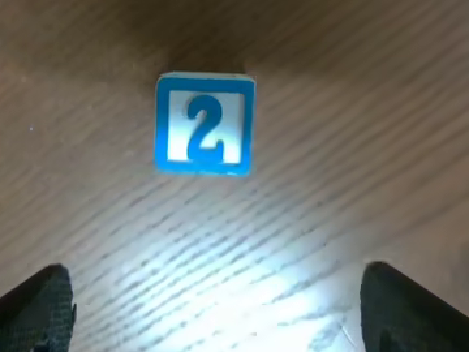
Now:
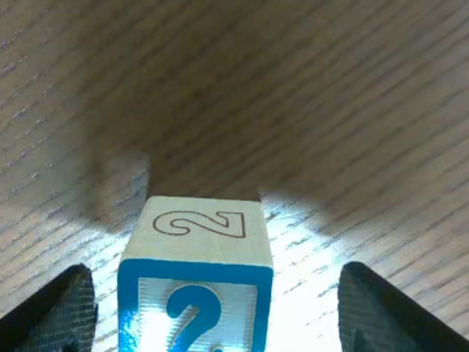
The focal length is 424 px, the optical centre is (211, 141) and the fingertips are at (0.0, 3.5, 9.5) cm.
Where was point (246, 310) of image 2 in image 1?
[238, 113]
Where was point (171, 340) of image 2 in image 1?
[189, 138]
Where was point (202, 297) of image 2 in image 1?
[210, 103]
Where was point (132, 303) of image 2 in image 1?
[165, 110]
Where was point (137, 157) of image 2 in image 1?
[160, 45]
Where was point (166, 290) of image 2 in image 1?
[187, 99]
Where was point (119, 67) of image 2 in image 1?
out of view
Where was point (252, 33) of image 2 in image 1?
out of view
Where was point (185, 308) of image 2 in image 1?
[199, 112]
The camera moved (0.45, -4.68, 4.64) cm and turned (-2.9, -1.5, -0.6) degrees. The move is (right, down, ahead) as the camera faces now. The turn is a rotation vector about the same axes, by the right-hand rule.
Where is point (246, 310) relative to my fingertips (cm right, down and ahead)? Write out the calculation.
In image 1: (238, 113)
Lens distortion: small
Corrected for the turn = (238, 113) rotated by (2.9, 1.5, 0.6) degrees = (250, 92)
Shift in y = 92 − 310 = -218 px
Pixels from centre = 92 − 141 = -49 px
Depth = (focal length × move down − pixels from centre × move ahead) ÷ shift = (424 × (-4.68) − (-49) × 4.64) ÷ (-218) = (-1984.32 − (-227.36)) ÷ (-218) = -1756.96 ÷ (-218) = 8.1 cm
Right of the camera = (x − centre x) × depth ÷ focal length = (246 − 211) × 8.1 ÷ 424 = 0.7 cm
Down from the camera = (y − centre y) × depth ÷ focal length = (310 − 141) × 8.1 ÷ 424 = 3.2 cm
From the fingertips = (right, down, depth) − fingertips = (0.7, 3.2, 8.1) − (0.0, 3.5, 9.5) = (0.7, -0.3, -1.4) cm
Between the fingers? yes
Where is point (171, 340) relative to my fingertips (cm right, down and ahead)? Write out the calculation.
In image 1: (189, 138)
Lens distortion: small
Corrected for the turn = (189, 138) rotated by (2.9, 1.5, 0.6) degrees = (200, 116)
Shift in y = 116 − 340 = -224 px
Pixels from centre = 116 − 141 = -25 px
Depth = (focal length × move down − pixels from centre × move ahead) ÷ shift = (424 × (-4.68) − (-25) × 4.64) ÷ (-224) = (-1984.32 − (-116)) ÷ (-224) = -1868.32 ÷ (-224) = 8.3 cm
Right of the camera = (x − centre x) × depth ÷ focal length = (171 − 211) × 8.3 ÷ 424 = -0.8 cm
Down from the camera = (y − centre y) × depth ÷ focal length = (340 − 141) × 8.3 ÷ 424 = 3.9 cm
From the fingertips = (right, down, depth) − fingertips = (-0.8, 3.9, 8.3) − (0.0, 3.5, 9.5) = (-0.8, 0.4, -1.2) cm
Between the fingers? yes
